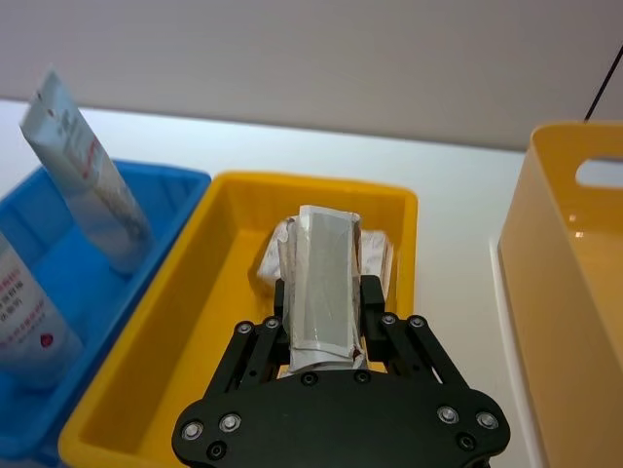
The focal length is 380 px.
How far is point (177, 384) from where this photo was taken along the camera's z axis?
28.1 centimetres

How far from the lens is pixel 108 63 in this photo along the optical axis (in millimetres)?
496

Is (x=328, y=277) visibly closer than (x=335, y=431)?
No

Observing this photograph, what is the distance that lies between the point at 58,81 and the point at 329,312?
0.234 m

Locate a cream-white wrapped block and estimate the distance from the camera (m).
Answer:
[326, 278], 0.140 m

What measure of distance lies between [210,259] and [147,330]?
0.299ft

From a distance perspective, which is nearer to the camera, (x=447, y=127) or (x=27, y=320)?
(x=27, y=320)

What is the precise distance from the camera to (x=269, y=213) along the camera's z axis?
35.2 centimetres

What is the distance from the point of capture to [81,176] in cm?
26.7

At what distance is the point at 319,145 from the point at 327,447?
0.412 m

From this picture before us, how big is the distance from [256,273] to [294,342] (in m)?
0.169

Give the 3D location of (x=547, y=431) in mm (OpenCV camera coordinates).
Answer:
(143, 120, 230)

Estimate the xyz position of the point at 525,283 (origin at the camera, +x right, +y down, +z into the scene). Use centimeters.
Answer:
(15.6, 3.7, 27.9)

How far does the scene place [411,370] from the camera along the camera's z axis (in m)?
0.128

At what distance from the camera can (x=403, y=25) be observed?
0.373 m

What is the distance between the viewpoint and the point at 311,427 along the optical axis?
10.3 cm

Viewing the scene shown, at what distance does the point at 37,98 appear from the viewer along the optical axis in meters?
0.228
